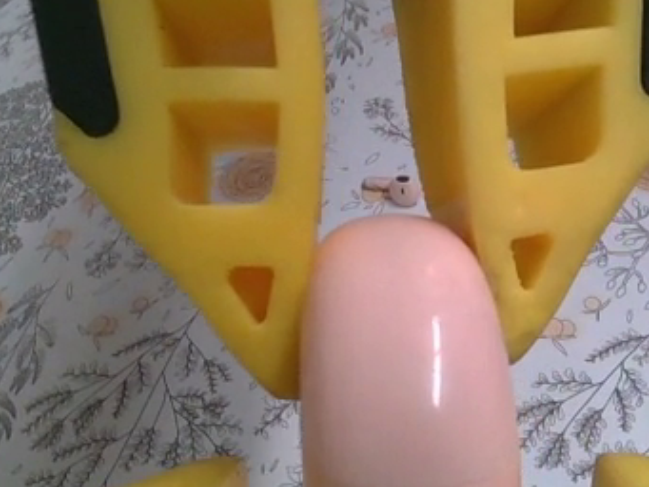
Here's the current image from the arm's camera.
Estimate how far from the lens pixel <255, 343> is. 0.080 m
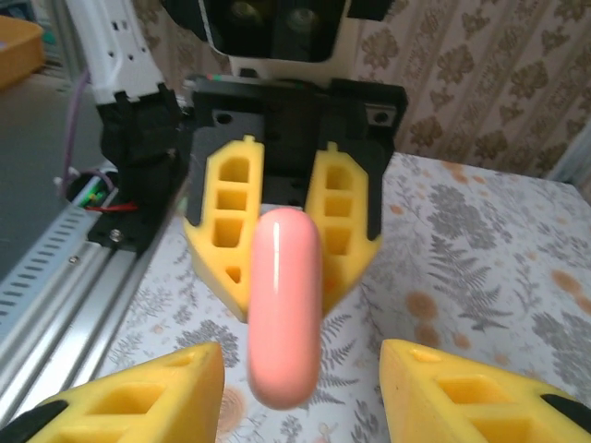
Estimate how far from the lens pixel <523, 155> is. 0.761 m
